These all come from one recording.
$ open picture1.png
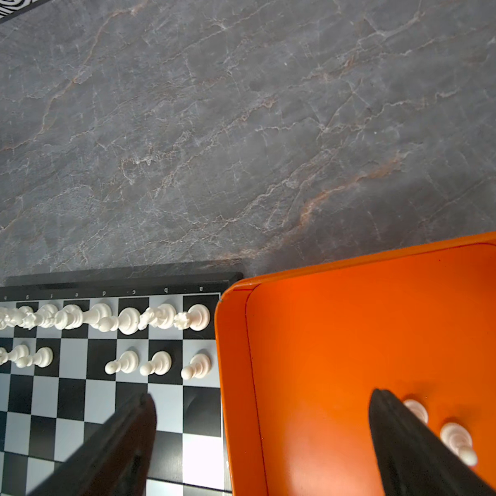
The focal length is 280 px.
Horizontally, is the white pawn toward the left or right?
Left.

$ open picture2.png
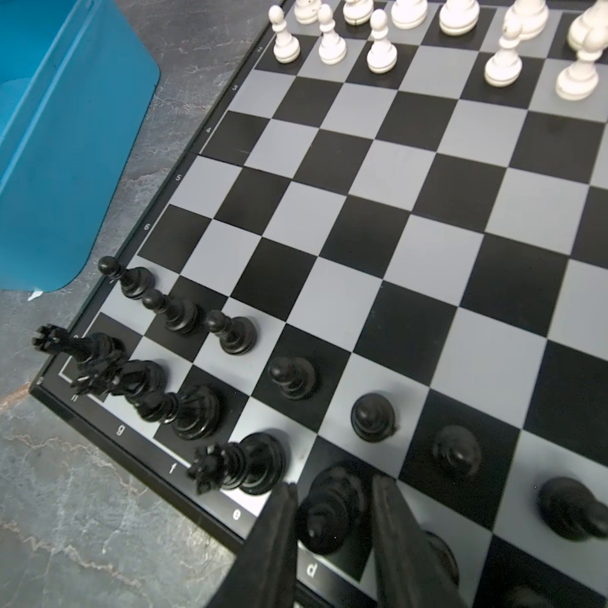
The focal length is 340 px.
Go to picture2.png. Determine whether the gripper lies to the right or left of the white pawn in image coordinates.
Left.

